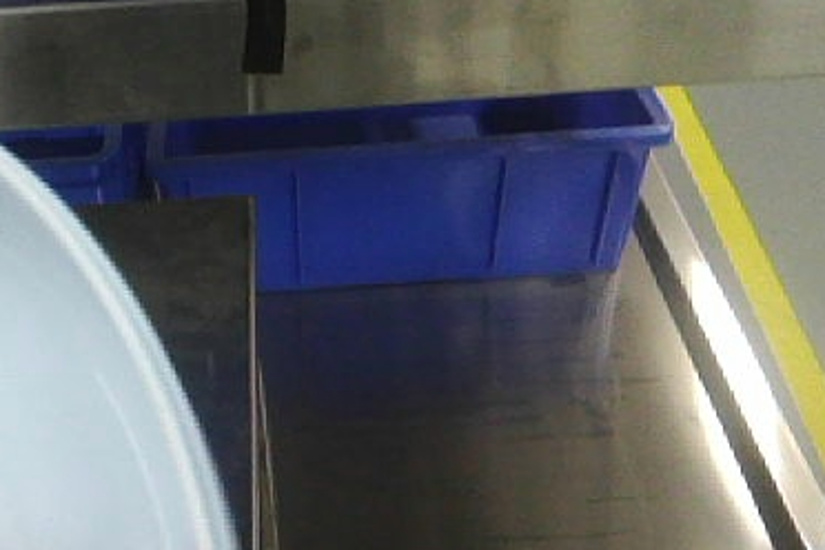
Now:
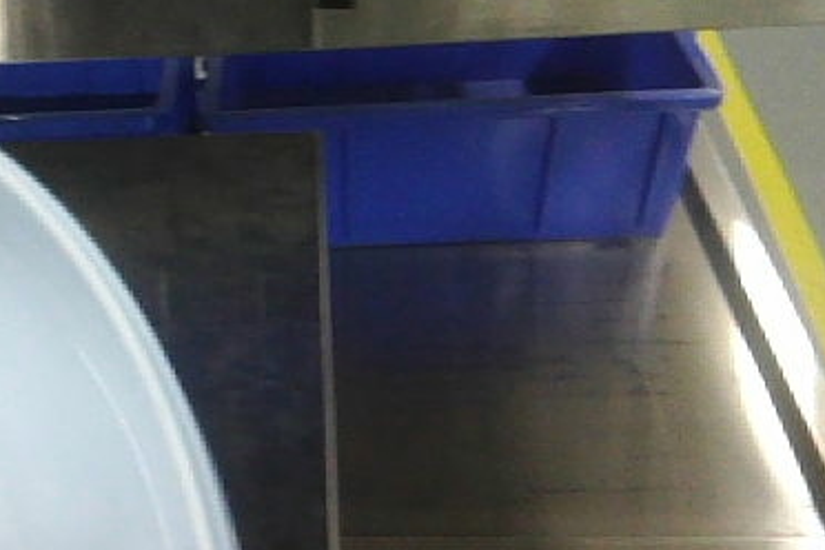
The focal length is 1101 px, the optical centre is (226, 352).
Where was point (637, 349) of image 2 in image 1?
[594, 388]
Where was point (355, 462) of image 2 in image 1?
[313, 513]
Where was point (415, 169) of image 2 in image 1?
[367, 210]
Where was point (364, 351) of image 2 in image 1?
[320, 396]
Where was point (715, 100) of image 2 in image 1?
[666, 137]
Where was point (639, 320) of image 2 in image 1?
[595, 358]
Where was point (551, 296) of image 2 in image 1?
[506, 335]
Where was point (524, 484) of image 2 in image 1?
[484, 532]
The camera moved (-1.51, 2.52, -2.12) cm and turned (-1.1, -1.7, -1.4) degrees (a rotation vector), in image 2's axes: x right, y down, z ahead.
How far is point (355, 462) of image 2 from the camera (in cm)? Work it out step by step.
Same point in image 1: (313, 513)
Lens distortion: small
Without the rotation = (313, 513) rotated by (1.1, 1.7, 1.4) degrees = (342, 494)
Disparity in y = 494 − 462 = 32 px
Pixels from centre = 494 − 352 = 142 px
Depth = (focal length × move down − pixels from centre × move ahead) / disparity = (1101 × 2.52 − 142 × (-2.12)) / 32 = (2774.52 − (-301.04)) / 32 = 3075.56 / 32 = 96.1 cm
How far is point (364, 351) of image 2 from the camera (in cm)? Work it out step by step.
Same point in image 1: (320, 396)
Lens distortion: small
Without the rotation = (320, 396) rotated by (1.1, 1.7, 1.4) degrees = (352, 378)
Disparity in y = 378 − 351 = 27 px
Pixels from centre = 378 − 352 = 26 px
Depth = (focal length × move down − pixels from centre × move ahead) / disparity = (1101 × 2.52 − 26 × (-2.12)) / 27 = (2774.52 − (-55.12)) / 27 = 2829.64 / 27 = 104.8 cm
